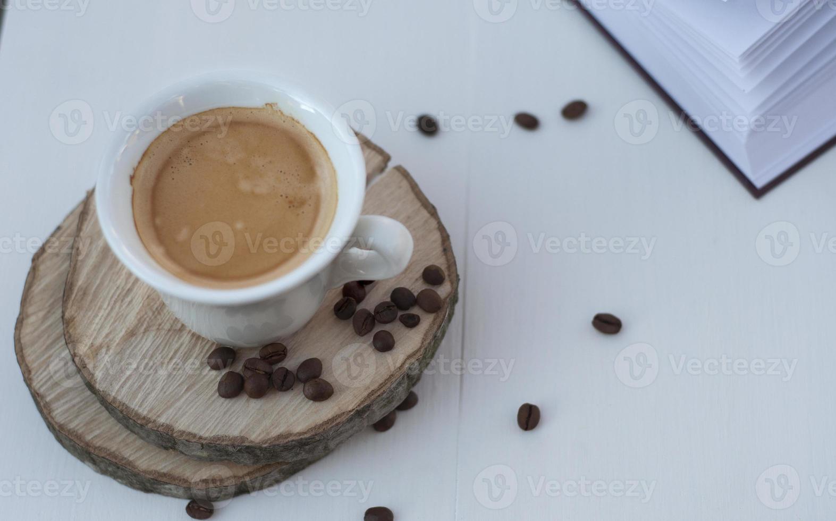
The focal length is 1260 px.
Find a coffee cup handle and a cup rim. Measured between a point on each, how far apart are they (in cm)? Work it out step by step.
Coffee cup handle: pixel (373, 251), depth ≈ 39.5 cm
Cup rim: pixel (247, 291), depth ≈ 36.8 cm
Offset in the image plane ≈ 3.8 cm
Depth offset = 39.5 − 36.8 = 2.7 cm
Distance = √(offset in the image plane² + depth offset²) = √(3.8² + 2.7²) = 4.7 cm
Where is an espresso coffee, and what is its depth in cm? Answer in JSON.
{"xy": [233, 195], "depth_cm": 39.5}
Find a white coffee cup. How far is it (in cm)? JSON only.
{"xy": [288, 287], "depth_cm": 36.9}
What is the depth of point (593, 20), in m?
0.521
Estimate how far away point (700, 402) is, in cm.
45.4
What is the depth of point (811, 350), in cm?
46.4
